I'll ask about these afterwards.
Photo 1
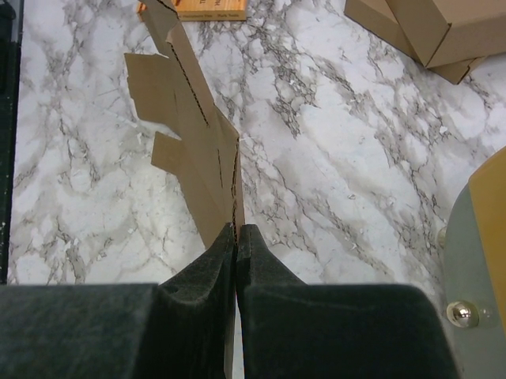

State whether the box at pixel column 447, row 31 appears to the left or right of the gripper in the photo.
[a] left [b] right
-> [b] right
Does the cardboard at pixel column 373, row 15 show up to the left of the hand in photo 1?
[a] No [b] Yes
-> [a] No
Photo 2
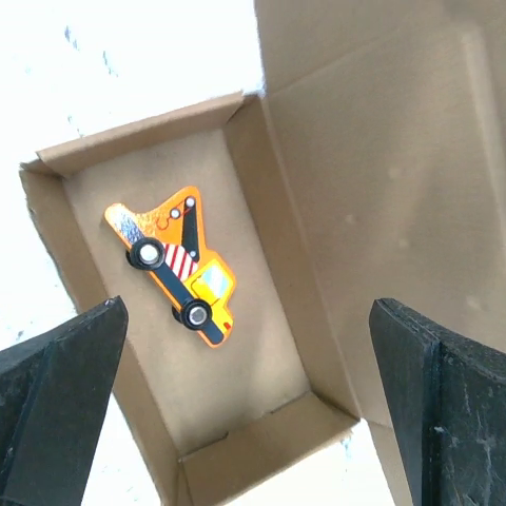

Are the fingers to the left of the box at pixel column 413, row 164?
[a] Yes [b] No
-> [a] Yes
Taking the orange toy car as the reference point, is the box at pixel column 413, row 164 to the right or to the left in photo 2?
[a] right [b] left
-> [a] right
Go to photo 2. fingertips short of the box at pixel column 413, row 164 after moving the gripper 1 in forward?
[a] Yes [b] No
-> [a] Yes
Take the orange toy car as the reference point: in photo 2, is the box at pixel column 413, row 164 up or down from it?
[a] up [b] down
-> [a] up
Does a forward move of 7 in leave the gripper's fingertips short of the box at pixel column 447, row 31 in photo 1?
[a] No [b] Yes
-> [b] Yes
